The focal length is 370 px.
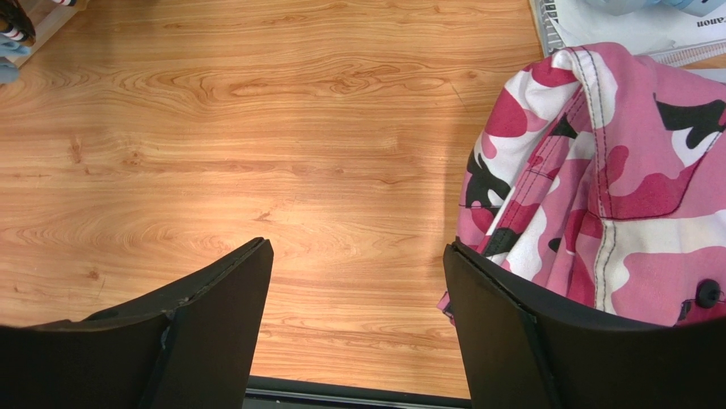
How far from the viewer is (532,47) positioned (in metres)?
0.393

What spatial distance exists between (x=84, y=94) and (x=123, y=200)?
0.501 feet

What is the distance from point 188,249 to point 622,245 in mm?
461

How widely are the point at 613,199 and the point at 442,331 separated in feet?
0.829

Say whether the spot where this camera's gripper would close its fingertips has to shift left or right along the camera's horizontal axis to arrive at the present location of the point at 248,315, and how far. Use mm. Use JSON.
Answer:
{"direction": "left", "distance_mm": 36}

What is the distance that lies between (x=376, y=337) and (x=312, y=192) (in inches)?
7.49

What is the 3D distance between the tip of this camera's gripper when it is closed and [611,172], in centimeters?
18.5

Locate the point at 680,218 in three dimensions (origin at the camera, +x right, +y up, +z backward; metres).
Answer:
(0.201, -0.010, -0.226)

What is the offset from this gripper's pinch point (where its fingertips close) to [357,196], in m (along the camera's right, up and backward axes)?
(-0.001, 0.025, -0.283)

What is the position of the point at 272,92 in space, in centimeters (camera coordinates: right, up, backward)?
(-10.4, 13.4, -44.4)

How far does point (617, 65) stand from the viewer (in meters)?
0.229

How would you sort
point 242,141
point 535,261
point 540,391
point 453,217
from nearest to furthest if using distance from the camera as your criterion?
point 540,391, point 535,261, point 453,217, point 242,141

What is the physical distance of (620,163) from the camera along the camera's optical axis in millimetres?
227

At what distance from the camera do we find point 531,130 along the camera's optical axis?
0.276 meters

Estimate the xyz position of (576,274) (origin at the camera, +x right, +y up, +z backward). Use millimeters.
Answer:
(161, -52, -267)

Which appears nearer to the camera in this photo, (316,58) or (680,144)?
(680,144)

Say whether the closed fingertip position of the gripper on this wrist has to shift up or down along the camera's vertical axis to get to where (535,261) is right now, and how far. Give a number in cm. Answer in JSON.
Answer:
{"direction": "down", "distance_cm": 2.8}

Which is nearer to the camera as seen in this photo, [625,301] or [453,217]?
[625,301]

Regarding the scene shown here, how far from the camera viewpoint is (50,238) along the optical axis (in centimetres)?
50.9

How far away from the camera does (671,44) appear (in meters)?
0.361

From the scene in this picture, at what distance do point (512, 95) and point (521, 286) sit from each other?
0.218 meters

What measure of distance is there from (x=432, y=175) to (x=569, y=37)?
193mm

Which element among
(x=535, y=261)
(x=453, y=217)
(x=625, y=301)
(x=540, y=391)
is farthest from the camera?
(x=453, y=217)

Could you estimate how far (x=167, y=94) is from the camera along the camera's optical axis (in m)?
0.468

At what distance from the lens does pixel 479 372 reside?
106 mm

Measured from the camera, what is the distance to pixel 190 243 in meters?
0.473
